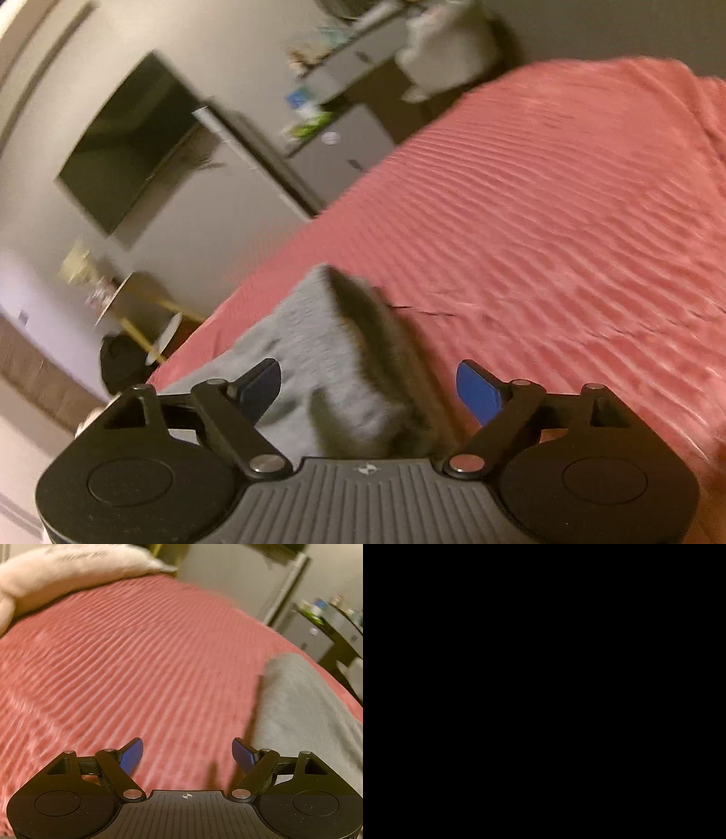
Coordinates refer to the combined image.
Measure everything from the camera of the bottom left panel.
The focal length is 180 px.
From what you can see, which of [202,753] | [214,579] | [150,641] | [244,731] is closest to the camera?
[202,753]

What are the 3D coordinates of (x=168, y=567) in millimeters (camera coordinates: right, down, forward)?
(-148, -1296, 1621)

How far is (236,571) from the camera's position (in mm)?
1519

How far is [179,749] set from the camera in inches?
7.14

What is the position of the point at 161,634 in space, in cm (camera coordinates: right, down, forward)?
(-3.5, -9.8, 30.6)

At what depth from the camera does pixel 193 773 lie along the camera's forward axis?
0.168 metres

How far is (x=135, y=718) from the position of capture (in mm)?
190

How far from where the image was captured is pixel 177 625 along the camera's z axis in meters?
0.343

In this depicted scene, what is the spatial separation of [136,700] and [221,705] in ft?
0.359

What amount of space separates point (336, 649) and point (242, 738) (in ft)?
5.110

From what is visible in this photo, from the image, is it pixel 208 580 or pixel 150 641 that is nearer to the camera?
pixel 150 641

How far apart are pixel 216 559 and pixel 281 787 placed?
80.59 inches

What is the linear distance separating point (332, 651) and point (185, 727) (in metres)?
1.606

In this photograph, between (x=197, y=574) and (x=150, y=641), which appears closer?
(x=150, y=641)

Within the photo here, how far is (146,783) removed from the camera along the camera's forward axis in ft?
0.488

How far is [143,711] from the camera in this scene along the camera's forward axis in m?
0.198

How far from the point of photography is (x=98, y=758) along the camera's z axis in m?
0.086

